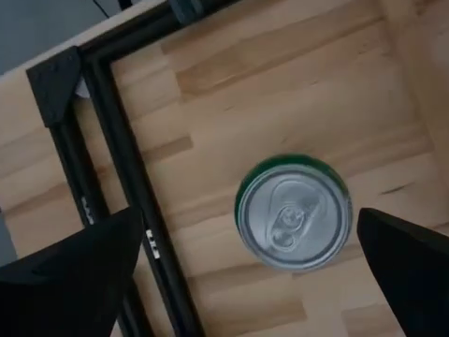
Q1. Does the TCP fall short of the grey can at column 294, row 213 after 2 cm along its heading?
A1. Yes

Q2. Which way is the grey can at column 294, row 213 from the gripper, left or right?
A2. In the photo, the grey can at column 294, row 213 is found to the right of the gripper.

